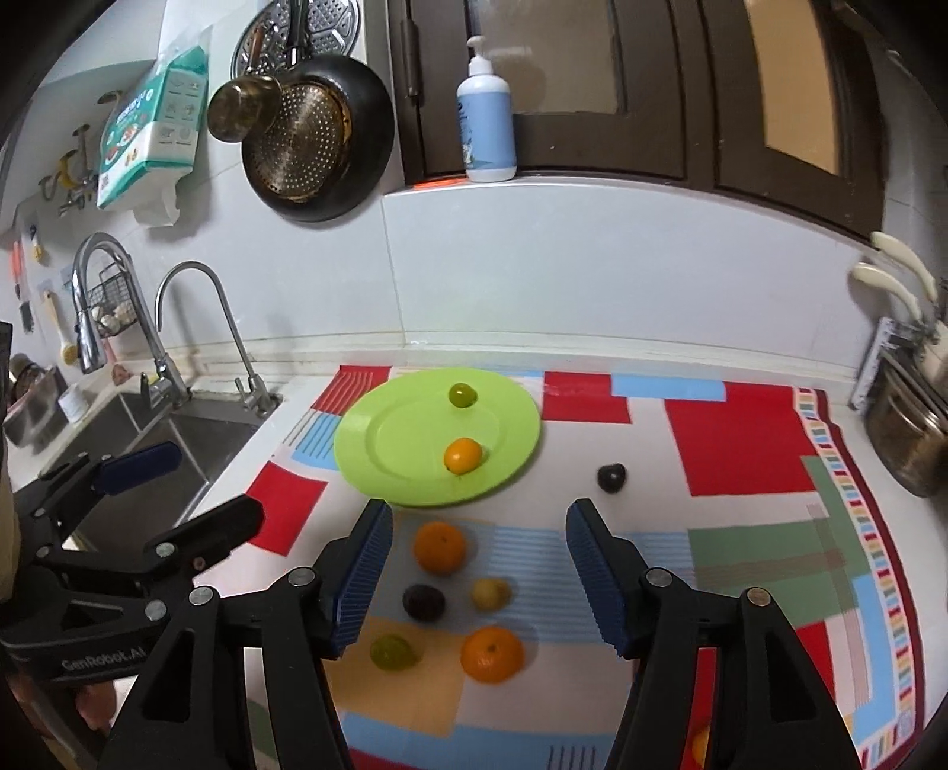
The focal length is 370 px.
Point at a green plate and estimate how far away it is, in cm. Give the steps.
Location: (385, 456)
Endpoints: (333, 446), (541, 430)
Span in the image = √((541 - 333)² + (446 - 430)²) = 209 px
Actual span ≈ 22.1 cm
Distance from the camera = focal length · actual span / span in the image = 370 · 22.1 / 209 = 39.1 cm
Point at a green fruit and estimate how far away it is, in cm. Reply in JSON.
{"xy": [391, 651], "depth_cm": 19.5}
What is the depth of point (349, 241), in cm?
41.7
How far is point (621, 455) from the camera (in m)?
0.353
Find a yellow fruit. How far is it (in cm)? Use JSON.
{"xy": [490, 593], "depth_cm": 22.8}
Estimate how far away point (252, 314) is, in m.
0.516
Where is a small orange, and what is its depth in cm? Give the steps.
Location: (462, 455)
Endpoints: (448, 471), (477, 442)
Span in the image = √((477 - 448)² + (471 - 442)²) = 41 px
Actual span ≈ 3.7 cm
Distance from the camera = focal length · actual span / span in the image = 370 · 3.7 / 41 = 33.4 cm
